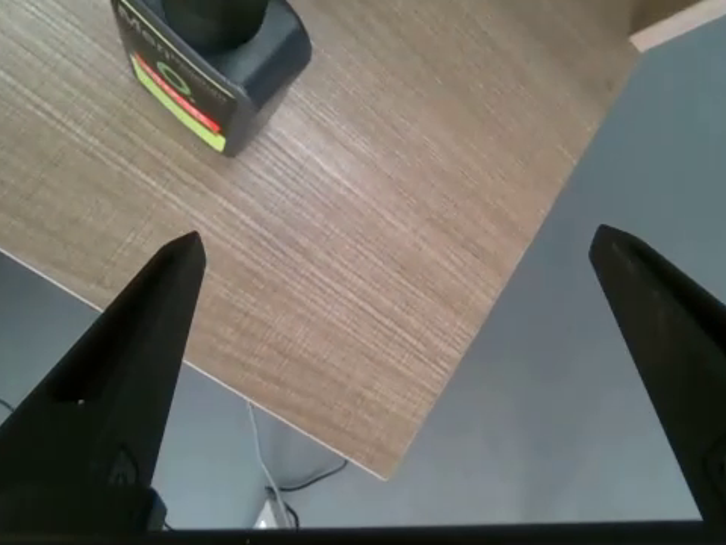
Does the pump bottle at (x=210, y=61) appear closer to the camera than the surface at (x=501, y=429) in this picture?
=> Yes.
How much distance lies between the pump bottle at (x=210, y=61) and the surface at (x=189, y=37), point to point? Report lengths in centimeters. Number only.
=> 0.9
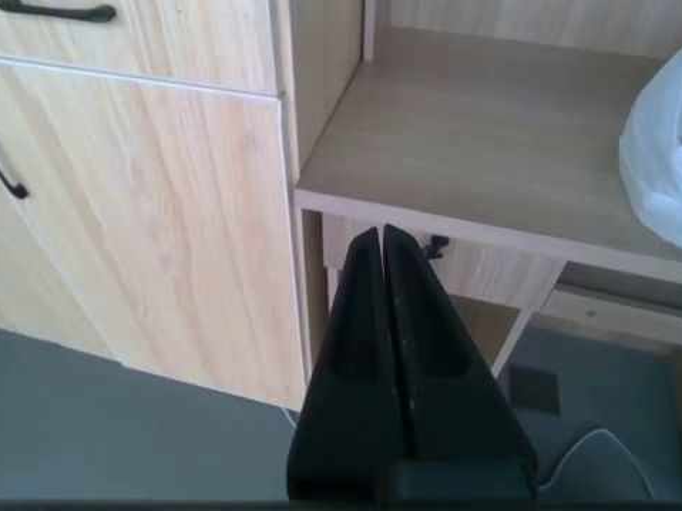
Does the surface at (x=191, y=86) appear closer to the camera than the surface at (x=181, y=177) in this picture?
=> Yes.
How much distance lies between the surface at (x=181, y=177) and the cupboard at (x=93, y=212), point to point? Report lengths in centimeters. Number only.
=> 17.4
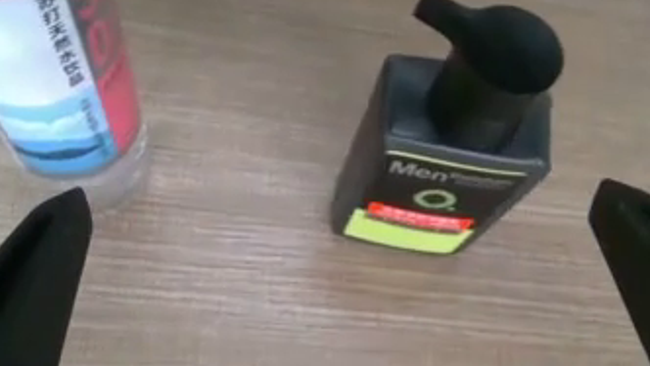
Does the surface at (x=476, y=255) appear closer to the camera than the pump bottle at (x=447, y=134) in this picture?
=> No.
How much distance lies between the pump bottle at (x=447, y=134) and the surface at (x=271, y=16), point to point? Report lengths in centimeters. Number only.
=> 16.6
